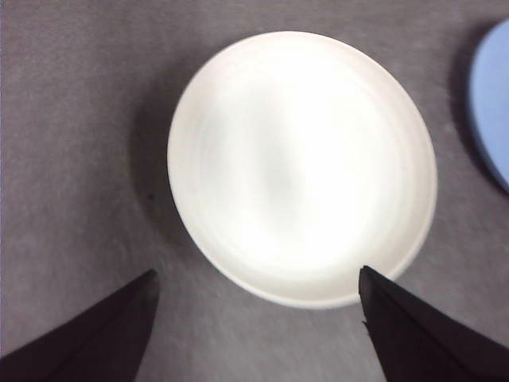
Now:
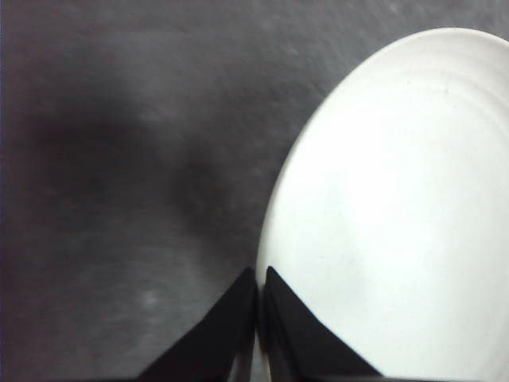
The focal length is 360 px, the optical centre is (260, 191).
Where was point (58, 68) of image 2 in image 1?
out of view
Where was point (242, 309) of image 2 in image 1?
on the gripper
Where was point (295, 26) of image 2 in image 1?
out of view
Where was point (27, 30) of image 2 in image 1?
out of view
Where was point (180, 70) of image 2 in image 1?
out of view
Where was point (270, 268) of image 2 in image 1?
on the gripper
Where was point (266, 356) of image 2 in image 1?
on the gripper
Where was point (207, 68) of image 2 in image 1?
out of view
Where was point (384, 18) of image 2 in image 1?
out of view
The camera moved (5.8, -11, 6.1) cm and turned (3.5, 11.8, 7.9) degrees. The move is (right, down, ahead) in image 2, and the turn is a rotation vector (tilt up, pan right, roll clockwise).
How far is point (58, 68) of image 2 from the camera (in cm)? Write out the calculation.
In image 1: out of view, so can't triangulate
Depth ≈ 26.8 cm
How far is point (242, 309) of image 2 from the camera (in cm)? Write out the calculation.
In image 1: it moves with the camera, so can't triangulate
Depth ≈ 9.3 cm
